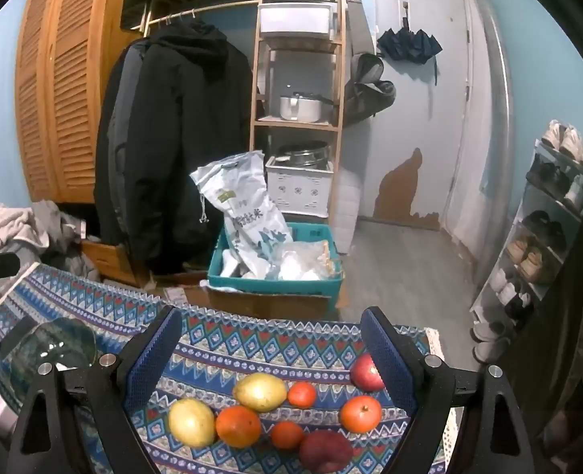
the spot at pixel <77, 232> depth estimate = 33 inches
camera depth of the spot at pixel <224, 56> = 27 inches
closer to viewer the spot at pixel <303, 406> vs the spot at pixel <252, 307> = The spot at pixel <303, 406>
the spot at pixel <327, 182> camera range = 31 inches
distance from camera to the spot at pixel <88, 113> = 22 inches
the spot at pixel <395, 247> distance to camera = 57 inches
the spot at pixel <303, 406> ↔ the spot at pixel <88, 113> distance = 41 inches
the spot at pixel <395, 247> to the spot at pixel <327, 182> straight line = 35 inches
